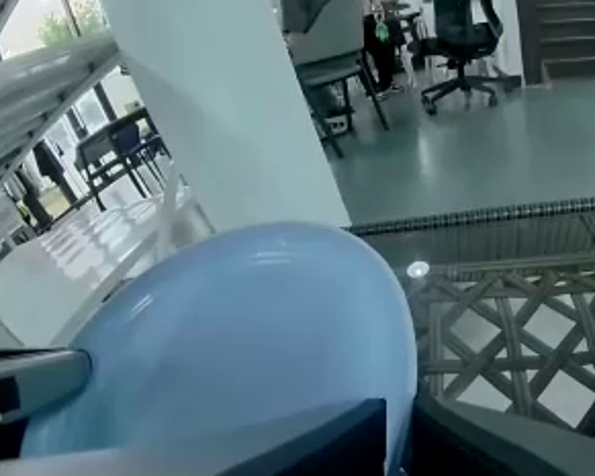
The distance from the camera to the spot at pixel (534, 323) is 128 mm.
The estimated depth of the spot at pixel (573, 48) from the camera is 1503 mm.
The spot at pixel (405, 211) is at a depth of 999 mm.
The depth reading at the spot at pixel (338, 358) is 129 mm.
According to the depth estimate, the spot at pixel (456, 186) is 988 mm from the camera.
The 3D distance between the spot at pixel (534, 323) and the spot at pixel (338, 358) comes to 108 mm.
